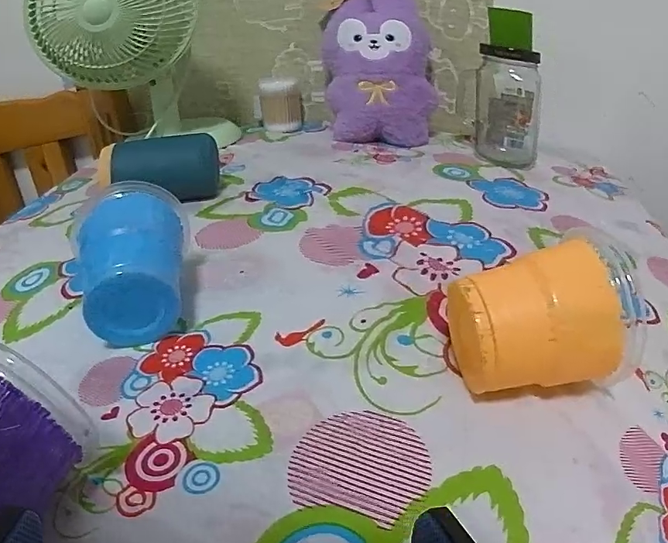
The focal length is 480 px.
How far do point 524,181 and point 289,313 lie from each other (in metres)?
0.342

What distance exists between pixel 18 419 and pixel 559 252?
22.9 cm

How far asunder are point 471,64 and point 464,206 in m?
0.321

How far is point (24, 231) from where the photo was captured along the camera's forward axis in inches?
16.27

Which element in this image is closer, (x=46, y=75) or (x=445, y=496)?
(x=445, y=496)

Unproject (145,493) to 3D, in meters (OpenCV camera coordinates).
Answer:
(-0.073, 0.087, 0.162)

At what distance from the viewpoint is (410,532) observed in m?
0.153

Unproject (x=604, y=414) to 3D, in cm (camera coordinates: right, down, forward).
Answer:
(13.8, 6.0, 20.3)

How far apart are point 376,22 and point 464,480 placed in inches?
21.57

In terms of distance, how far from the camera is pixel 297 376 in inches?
8.83

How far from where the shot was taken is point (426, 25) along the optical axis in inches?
23.40

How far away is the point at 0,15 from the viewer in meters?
0.622

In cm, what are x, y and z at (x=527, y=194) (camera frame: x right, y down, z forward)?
(19.6, -8.4, 45.0)

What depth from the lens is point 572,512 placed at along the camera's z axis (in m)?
0.157

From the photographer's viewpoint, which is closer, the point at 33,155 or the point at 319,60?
the point at 319,60

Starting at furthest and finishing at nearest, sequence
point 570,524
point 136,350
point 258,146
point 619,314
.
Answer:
point 258,146 > point 136,350 > point 619,314 > point 570,524

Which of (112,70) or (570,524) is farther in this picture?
(112,70)

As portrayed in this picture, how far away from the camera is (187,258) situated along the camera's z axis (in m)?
0.333

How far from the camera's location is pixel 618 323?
0.593 feet

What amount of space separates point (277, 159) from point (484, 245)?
10.84 inches

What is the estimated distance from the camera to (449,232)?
0.357m

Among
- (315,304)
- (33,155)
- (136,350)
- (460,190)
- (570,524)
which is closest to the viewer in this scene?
(570,524)
